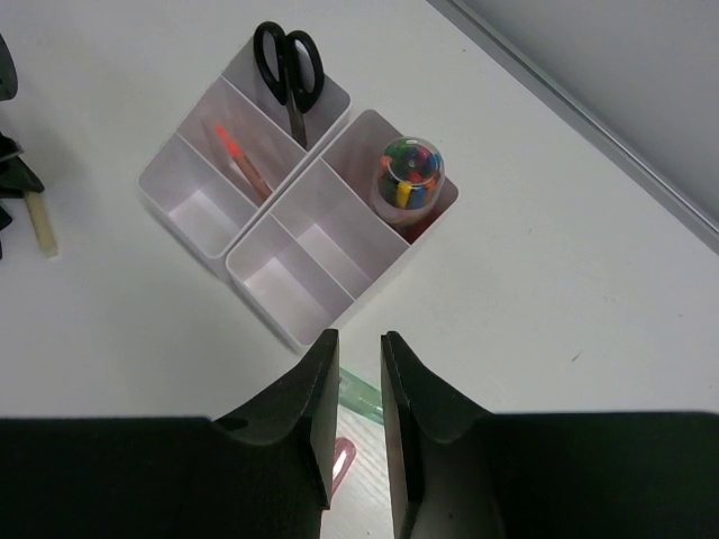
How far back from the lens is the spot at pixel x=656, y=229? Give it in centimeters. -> The depth is 48.1cm.
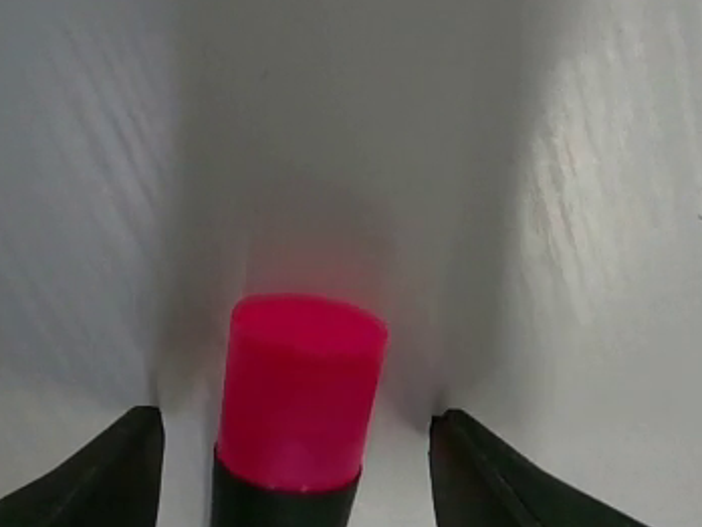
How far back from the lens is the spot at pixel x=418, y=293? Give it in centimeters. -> The depth is 14.0cm.
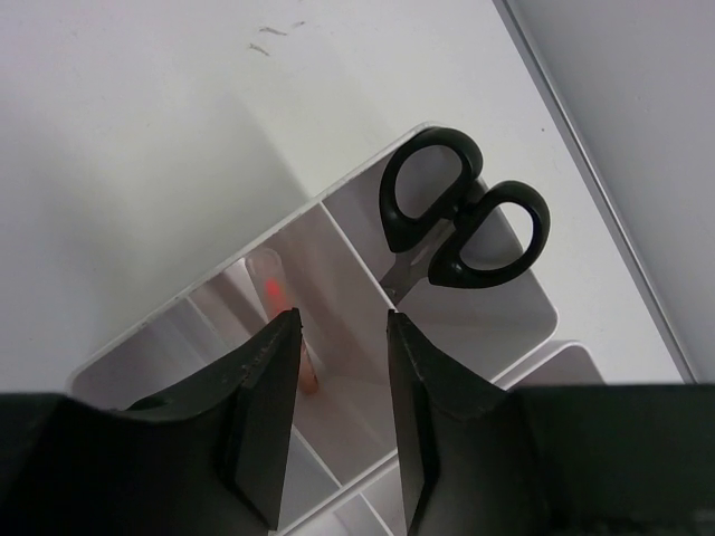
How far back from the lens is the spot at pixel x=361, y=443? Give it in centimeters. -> The depth is 18.0cm.
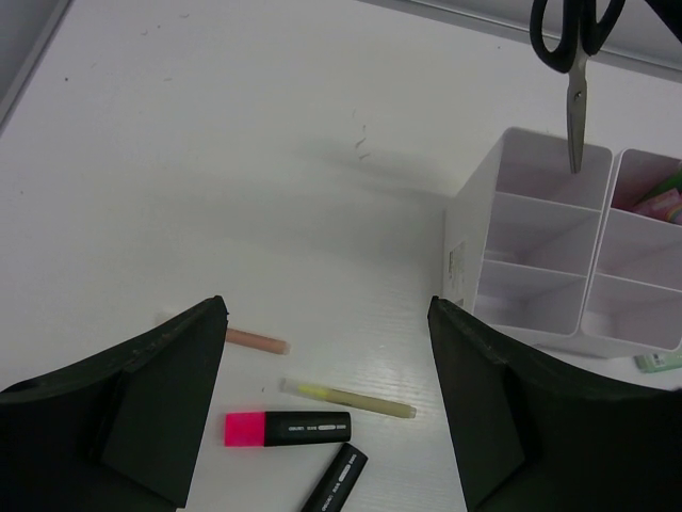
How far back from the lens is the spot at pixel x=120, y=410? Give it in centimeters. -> The depth is 8.0cm.
